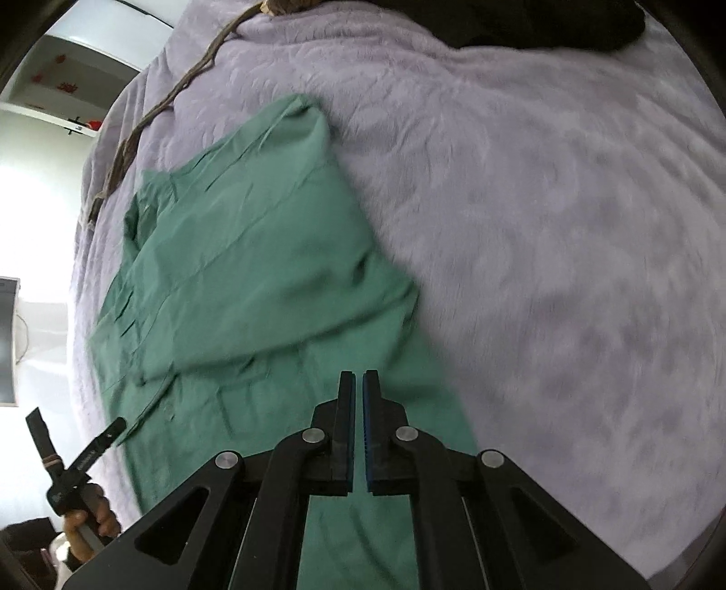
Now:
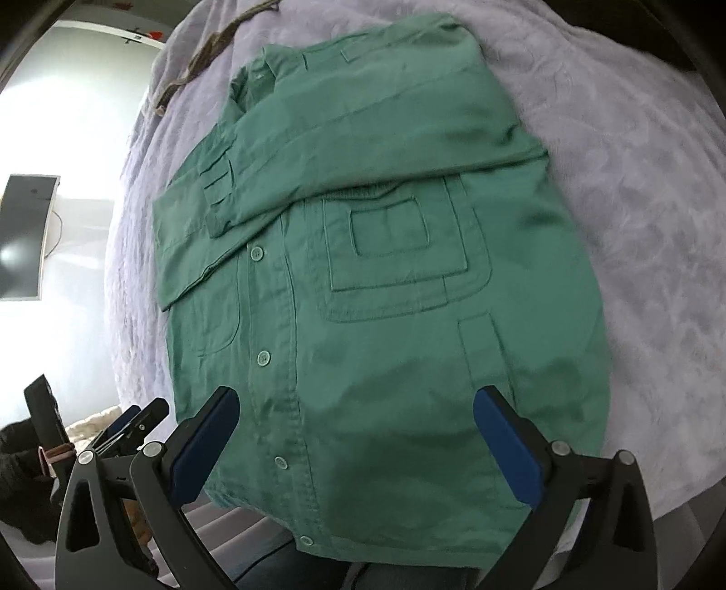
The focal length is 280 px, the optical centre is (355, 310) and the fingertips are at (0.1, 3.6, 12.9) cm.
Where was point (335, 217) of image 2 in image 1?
[206, 396]
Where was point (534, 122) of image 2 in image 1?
[397, 235]
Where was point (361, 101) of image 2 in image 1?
[213, 248]
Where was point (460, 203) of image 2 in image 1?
[313, 378]
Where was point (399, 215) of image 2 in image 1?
[259, 394]
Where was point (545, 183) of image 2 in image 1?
[405, 342]
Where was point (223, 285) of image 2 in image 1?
[153, 434]
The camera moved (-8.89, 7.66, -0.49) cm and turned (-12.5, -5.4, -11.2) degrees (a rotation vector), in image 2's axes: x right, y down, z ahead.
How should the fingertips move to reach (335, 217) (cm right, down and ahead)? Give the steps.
Match in image 1: (206, 396)
Lens distortion: too large to triangulate
Estimated depth ≈ 22.0 cm
Right of the camera ≈ -1.6 cm
Down from the camera ≈ -7.6 cm
From the fingertips = (right, down, depth) − fingertips = (-1.6, -7.6, 22.0) − (0.1, 3.6, 12.9) = (-1.7, -11.2, 9.1) cm
Between the fingers? no
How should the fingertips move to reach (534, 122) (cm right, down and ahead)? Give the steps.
Match in image 1: (397, 235)
Lens distortion: too large to triangulate
Estimated depth ≈ 14.1 cm
Right of the camera ≈ 13.5 cm
Down from the camera ≈ -14.1 cm
From the fingertips = (right, down, depth) − fingertips = (13.5, -14.1, 14.1) − (0.1, 3.6, 12.9) = (13.4, -17.7, 1.2) cm
Between the fingers? no
